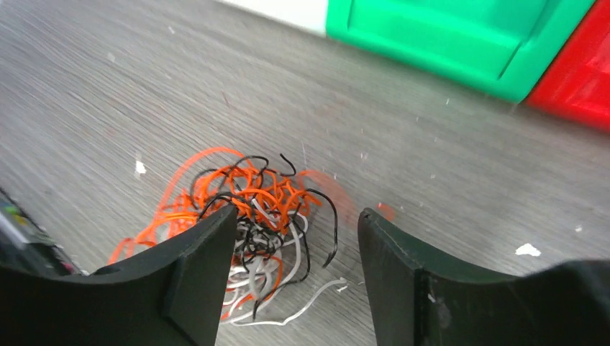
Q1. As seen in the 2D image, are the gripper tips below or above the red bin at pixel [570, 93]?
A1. The gripper tips appear below the red bin at pixel [570, 93] in the 2D image.

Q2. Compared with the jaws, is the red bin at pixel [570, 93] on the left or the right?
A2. Right!

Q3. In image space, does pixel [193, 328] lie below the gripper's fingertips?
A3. Yes.

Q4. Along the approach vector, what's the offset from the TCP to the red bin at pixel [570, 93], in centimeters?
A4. I'd say 4.3 cm.

